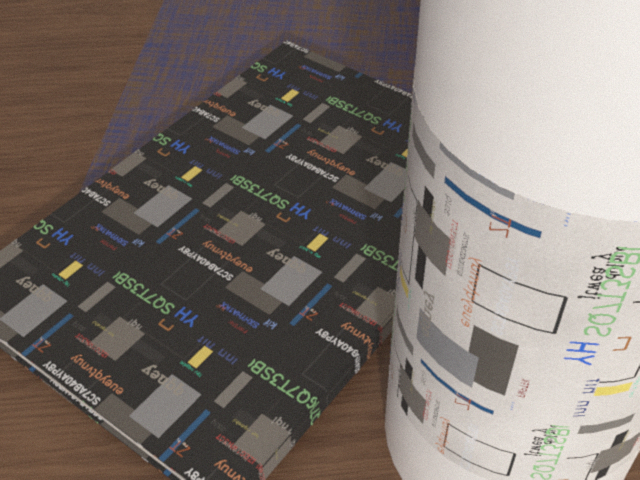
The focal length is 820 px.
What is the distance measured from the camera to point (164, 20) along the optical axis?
1.621 feet

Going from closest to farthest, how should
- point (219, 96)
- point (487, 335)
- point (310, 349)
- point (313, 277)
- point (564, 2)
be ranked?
point (564, 2) < point (487, 335) < point (310, 349) < point (313, 277) < point (219, 96)

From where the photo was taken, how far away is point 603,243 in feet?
0.55

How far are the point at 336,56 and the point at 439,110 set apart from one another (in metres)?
0.30

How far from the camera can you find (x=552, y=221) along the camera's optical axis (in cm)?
16.8

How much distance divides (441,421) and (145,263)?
156mm

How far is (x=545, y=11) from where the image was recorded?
0.14m

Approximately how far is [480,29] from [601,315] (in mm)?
73

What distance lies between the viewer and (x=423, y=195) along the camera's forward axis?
19.8cm

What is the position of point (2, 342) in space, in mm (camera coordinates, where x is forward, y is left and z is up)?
(332, 128, -41)

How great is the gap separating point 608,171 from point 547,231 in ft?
0.07

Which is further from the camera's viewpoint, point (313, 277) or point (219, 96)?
point (219, 96)

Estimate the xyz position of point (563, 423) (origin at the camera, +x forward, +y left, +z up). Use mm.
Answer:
(219, -65, -49)

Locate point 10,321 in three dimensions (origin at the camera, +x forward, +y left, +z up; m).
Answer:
(0.326, 0.123, -0.032)

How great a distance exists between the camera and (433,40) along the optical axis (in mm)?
170

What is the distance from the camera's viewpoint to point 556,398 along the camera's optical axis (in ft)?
0.69

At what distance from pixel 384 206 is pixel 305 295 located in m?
0.06

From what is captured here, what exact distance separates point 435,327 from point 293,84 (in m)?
0.24

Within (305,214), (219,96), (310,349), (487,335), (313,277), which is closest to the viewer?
(487,335)

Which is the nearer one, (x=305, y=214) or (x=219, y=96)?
(x=305, y=214)

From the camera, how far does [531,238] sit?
0.571 ft

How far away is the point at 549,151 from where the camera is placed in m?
0.16
